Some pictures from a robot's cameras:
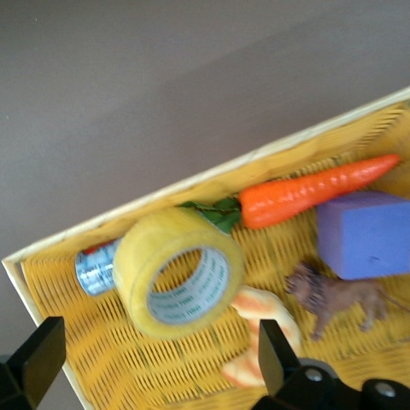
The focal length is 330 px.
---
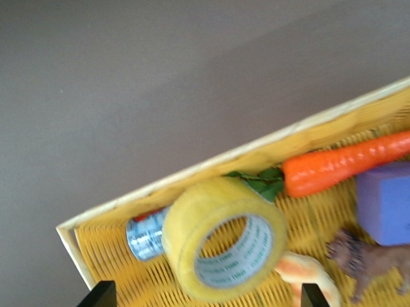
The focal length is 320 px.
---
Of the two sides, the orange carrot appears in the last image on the right.
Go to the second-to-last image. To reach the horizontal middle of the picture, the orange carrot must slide left.
